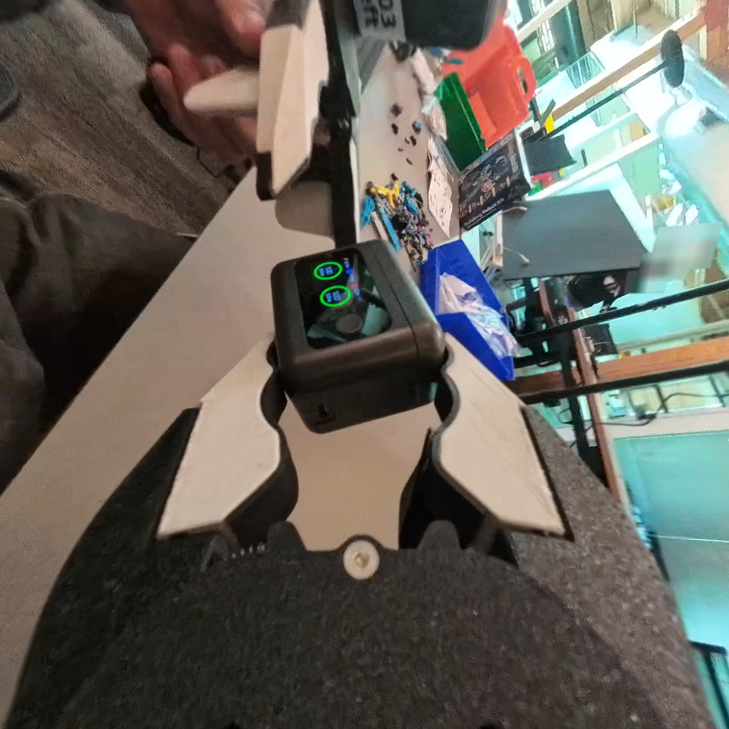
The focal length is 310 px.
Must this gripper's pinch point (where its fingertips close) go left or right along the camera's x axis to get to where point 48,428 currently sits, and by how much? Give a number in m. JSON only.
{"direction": "left", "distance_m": 0.233}

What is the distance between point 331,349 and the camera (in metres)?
0.102

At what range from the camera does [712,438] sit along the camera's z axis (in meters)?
2.904

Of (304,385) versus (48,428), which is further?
(48,428)

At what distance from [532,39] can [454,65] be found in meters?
5.281

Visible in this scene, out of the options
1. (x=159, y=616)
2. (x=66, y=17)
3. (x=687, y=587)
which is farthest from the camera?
(x=687, y=587)

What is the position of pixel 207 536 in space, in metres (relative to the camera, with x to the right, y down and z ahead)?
(-0.030, 0.033, 0.059)

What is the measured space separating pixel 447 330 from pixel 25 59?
4.250ft

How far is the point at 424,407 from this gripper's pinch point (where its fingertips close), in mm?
448

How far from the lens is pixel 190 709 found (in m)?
0.038

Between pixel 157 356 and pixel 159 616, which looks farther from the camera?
pixel 157 356

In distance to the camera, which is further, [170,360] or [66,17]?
[66,17]

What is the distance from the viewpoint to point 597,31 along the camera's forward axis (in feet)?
14.614

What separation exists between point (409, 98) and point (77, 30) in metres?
1.015

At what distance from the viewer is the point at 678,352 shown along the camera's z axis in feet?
7.396

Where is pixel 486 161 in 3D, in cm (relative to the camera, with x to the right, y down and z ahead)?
(44.6, -74.1, 111.4)

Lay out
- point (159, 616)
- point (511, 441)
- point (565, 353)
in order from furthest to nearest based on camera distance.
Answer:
1. point (565, 353)
2. point (511, 441)
3. point (159, 616)

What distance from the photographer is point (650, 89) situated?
4930 millimetres

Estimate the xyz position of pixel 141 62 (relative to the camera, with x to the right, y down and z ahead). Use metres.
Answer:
(-0.762, -1.035, 1.047)

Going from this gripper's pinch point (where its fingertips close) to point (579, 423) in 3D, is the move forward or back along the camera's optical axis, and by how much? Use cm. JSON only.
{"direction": "forward", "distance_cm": 153.5}

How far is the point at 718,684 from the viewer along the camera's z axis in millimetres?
1606

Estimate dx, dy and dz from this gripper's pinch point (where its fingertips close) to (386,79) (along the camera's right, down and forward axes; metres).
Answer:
(0.062, -0.768, 0.689)

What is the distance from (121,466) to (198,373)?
8.9cm

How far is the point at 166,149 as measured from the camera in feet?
3.406

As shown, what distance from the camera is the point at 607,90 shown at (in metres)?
4.794

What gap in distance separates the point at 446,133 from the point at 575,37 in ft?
19.302
